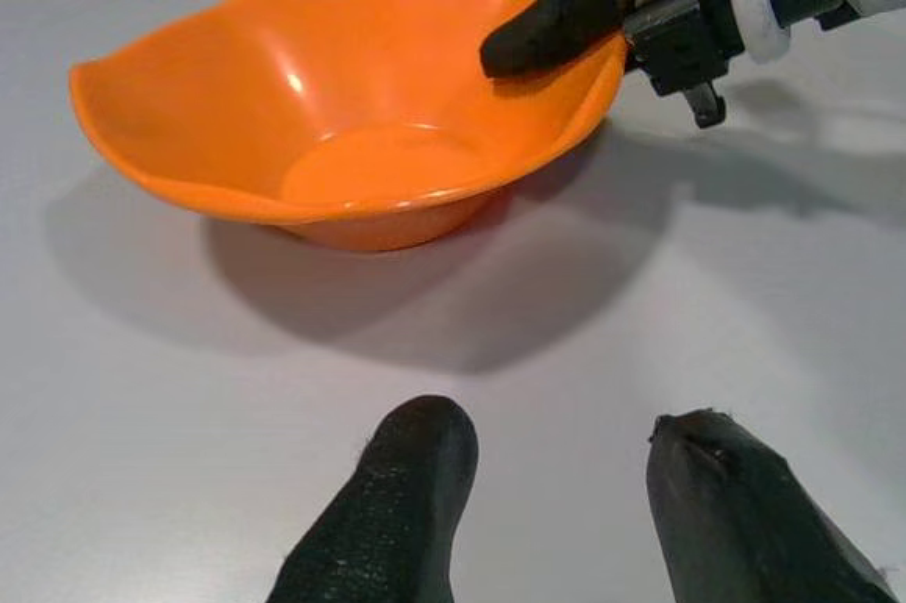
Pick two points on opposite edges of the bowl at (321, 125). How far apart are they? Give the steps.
Physical size: about 16.9 cm
Edges: (82, 125), (597, 125)
Size in pixels = 597 - 82 = 515 px
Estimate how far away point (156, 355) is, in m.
0.209
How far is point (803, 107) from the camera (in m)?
0.289
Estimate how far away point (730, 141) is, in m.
0.273
